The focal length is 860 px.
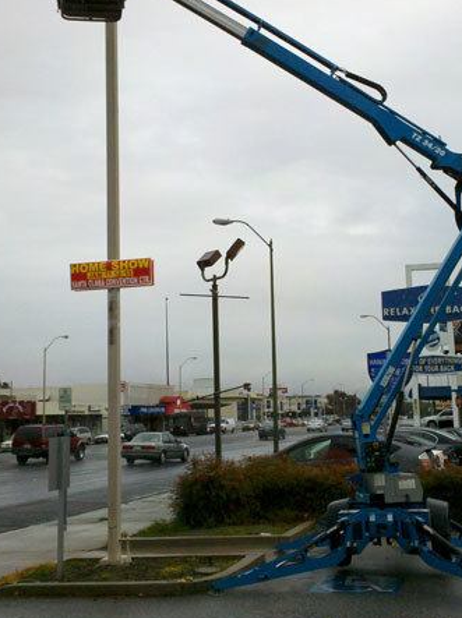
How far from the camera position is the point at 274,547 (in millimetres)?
12096

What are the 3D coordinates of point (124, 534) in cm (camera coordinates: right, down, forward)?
(-170, 363, 1406)

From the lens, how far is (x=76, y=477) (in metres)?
31.7

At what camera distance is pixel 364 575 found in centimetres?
1014

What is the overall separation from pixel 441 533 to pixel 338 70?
18.8 feet

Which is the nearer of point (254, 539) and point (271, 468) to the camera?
point (254, 539)

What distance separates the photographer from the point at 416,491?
9.44m

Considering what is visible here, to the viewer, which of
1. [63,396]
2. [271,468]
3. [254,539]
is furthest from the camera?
[63,396]

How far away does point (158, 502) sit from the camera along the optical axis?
20695 mm

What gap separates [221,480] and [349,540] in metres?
5.39

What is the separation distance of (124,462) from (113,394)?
34.4 m

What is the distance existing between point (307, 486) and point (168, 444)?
2837 cm

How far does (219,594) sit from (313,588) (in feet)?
3.46

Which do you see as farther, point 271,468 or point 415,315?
point 271,468

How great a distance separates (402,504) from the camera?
9.49 meters

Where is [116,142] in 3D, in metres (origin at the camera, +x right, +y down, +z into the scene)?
(-1.49, -2.16, 11.23)

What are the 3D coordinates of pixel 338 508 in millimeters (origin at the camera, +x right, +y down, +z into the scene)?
(1312, 2429, 10559)

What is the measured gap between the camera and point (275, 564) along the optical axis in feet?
29.6

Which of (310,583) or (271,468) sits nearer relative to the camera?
(310,583)

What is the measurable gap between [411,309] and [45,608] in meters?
16.5

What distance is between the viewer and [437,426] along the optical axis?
56.1 meters

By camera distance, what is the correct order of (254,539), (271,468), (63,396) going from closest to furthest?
(254,539) < (271,468) < (63,396)

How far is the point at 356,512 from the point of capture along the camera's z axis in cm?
927
